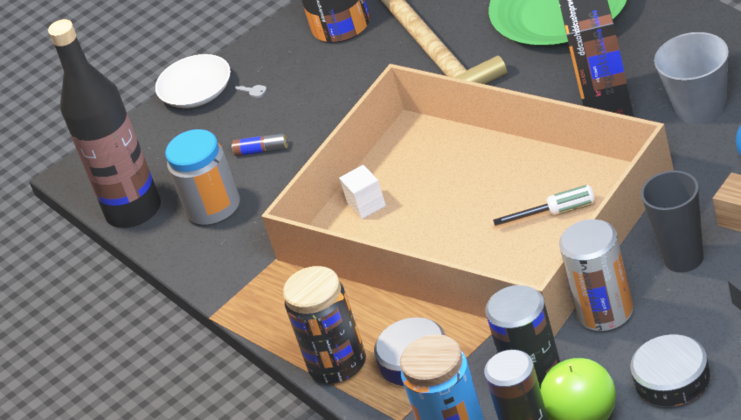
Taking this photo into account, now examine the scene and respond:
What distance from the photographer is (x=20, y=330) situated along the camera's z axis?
430.5cm

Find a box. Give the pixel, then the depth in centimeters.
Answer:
(596, 55), 305.5 centimeters

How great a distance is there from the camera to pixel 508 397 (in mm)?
2673

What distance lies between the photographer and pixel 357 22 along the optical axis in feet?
11.105

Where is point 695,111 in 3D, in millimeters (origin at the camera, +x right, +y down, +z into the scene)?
(401, -121, 3083)

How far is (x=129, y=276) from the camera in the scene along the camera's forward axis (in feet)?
14.248

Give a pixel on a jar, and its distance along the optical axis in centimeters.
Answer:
(439, 380), 268.1 centimeters

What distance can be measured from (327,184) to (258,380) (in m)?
0.990

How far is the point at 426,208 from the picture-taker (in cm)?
309.8

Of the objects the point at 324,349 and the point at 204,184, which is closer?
the point at 324,349

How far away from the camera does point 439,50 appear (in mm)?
3293

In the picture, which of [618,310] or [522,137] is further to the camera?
[522,137]

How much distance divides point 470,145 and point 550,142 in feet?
0.347

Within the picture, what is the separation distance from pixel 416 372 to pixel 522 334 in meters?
0.138

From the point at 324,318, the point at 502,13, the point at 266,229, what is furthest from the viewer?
the point at 502,13

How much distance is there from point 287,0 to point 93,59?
1.296 ft

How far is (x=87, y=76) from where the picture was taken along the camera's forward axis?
3.081m

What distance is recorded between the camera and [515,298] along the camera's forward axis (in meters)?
2.768

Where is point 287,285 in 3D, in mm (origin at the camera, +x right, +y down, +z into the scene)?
(-95, 86, 2858)
